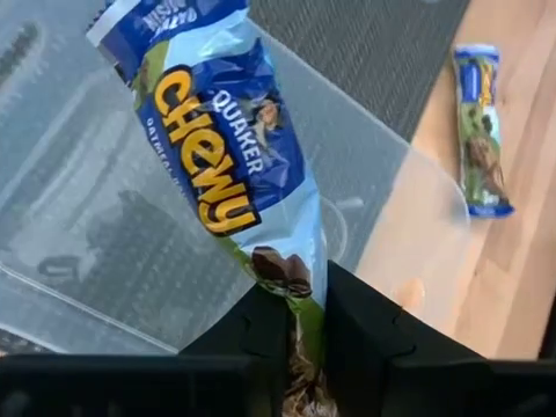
Question: The blue granola bar at pixel (x=218, y=163) to pixel (x=380, y=103), how far? [cm]
Answer: Just about 22.5 centimeters.

Question: Range to the blue granola bar at pixel (x=218, y=163)? [cm]
Answer: Roughly 7.4 centimeters from the viewpoint.

Question: Of pixel (x=492, y=143) and pixel (x=279, y=273), which lies nearer to the camera?
Answer: Pixel (x=279, y=273) is in front.

Question: Depth-wise, how much farther is pixel (x=48, y=30) than pixel (x=224, y=331)? [cm]
Answer: Around 12.0 centimeters deeper.

Question: If I drew a straight line from pixel (x=48, y=30) to pixel (x=492, y=143), how long would it be? [cm]
Answer: approx 30.4 centimeters

Question: What distance separates pixel (x=279, y=314) from the camera? [cm]
Answer: It's roughly 7.2 centimeters from the lens.

Question: How far is pixel (x=317, y=238) from where the picture was taken? [cm]
Answer: I'd estimate 7.9 centimeters.

